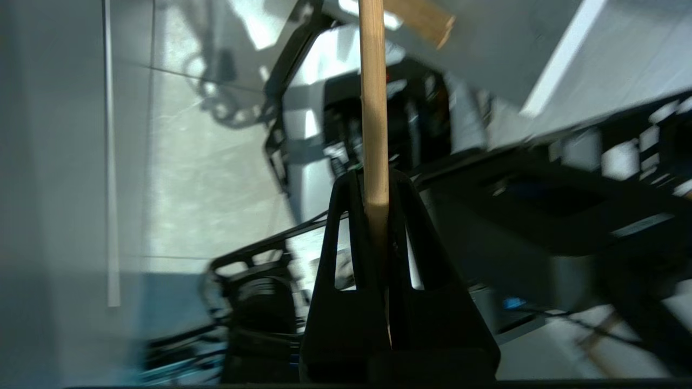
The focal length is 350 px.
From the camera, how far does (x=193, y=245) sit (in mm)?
1173

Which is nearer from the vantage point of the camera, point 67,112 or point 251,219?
point 67,112

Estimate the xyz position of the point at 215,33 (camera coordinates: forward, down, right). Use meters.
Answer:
(0.843, -0.396, -0.306)

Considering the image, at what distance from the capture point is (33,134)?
12.33 inches

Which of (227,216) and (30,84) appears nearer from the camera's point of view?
(30,84)

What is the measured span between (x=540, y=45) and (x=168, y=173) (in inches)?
39.25

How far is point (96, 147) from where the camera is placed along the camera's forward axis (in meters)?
0.48

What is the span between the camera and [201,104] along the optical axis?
36.41 inches

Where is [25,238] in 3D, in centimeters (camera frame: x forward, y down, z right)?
(31.2, 3.6, -28.2)

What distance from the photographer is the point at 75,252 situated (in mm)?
438

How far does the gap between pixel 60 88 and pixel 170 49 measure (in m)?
0.55

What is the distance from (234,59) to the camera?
0.89m

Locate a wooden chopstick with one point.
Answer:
(372, 107)

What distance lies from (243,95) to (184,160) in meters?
0.26

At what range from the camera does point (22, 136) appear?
297 mm

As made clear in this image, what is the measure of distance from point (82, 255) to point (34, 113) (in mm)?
222

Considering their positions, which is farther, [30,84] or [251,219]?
[251,219]

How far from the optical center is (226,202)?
111.6 cm
